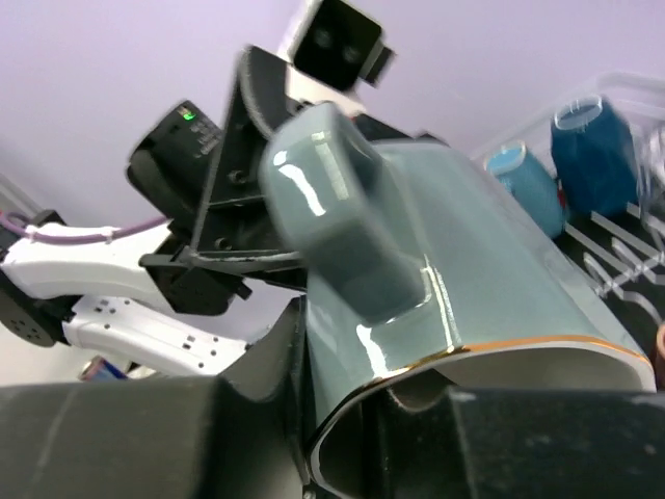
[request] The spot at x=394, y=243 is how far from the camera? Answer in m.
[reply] 0.098 metres.
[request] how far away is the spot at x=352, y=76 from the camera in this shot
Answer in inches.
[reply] 9.1 inches.
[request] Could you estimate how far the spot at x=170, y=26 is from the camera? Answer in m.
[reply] 0.524 metres.
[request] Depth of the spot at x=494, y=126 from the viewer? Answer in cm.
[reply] 63.2 centimetres.
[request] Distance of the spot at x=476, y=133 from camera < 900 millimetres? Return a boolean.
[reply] True
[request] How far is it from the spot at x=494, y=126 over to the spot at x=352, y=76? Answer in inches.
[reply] 18.6 inches.
